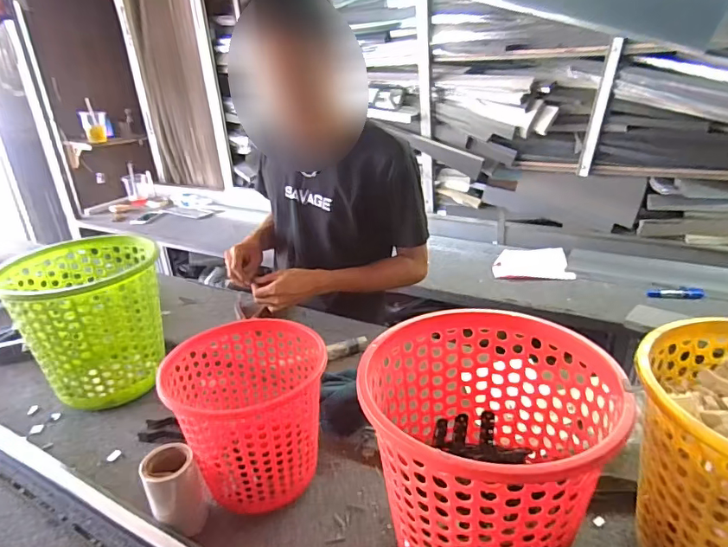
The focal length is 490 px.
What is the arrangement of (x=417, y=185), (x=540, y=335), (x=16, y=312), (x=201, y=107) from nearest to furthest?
1. (x=540, y=335)
2. (x=16, y=312)
3. (x=417, y=185)
4. (x=201, y=107)

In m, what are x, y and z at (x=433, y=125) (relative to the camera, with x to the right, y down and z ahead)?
(0.281, -0.599, 1.961)

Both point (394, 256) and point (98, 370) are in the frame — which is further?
point (394, 256)

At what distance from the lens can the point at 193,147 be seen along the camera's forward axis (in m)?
2.742

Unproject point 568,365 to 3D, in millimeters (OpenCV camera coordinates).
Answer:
(225, 101, 535)

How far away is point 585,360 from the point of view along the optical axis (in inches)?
20.05

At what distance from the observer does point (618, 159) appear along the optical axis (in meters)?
1.666

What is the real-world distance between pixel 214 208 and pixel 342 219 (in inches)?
69.16

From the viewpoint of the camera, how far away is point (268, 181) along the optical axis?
119.6cm

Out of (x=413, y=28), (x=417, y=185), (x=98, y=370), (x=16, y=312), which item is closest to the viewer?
(x=16, y=312)

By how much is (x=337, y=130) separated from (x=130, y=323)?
0.562m

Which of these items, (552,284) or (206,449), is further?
(552,284)

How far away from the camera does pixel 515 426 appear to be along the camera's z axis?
1.998 feet

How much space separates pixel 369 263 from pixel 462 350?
22.80 inches

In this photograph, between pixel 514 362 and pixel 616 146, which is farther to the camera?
pixel 616 146

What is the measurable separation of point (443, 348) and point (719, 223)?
147.2 cm

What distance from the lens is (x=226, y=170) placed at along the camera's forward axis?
265.4 cm

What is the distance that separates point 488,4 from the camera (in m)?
1.704

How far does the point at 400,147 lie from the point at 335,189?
0.172 meters

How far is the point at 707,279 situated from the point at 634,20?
0.814 metres

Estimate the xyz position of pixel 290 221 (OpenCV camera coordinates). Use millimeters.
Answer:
(-177, -127, 1177)

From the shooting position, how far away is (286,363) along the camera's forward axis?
2.379ft

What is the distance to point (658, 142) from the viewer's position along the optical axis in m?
1.605
